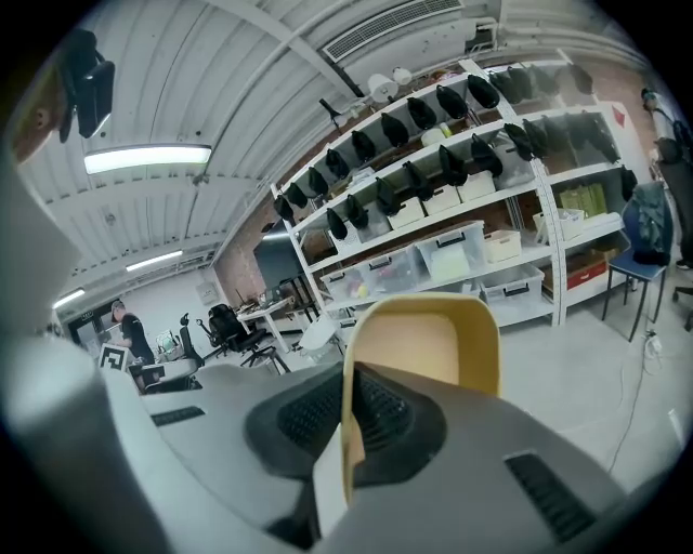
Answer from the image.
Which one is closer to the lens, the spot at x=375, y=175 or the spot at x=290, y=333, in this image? The spot at x=375, y=175 is closest.
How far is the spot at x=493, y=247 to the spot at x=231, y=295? Estimated: 5.48 m.
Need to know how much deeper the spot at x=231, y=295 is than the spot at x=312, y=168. Estimated 2.97 m.
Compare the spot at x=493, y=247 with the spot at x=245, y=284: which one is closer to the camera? Closer: the spot at x=493, y=247
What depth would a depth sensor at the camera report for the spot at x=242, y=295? I'd estimate 3.76 m.
